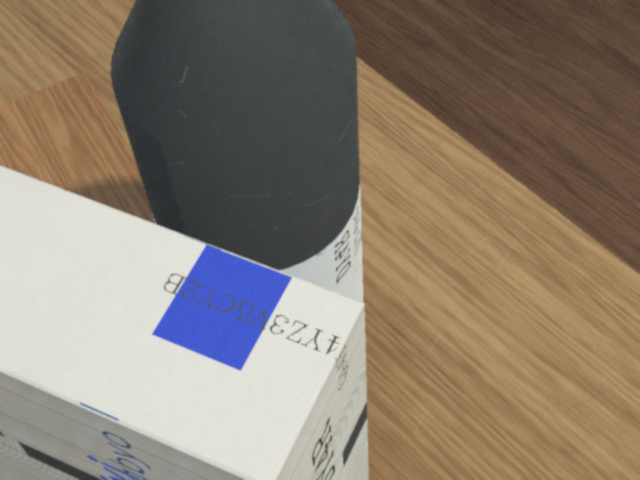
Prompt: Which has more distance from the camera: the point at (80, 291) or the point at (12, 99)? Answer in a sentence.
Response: Comparing the point at (12, 99) with the point at (80, 291), the object at greater depth is the point at (12, 99).

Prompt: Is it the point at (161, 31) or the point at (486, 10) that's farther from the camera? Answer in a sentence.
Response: Of the point at (161, 31) and the point at (486, 10), the one sitting further away is the point at (486, 10).

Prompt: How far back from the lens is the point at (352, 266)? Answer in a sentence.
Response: The range from the camera to the point at (352, 266) is 46.6 cm.

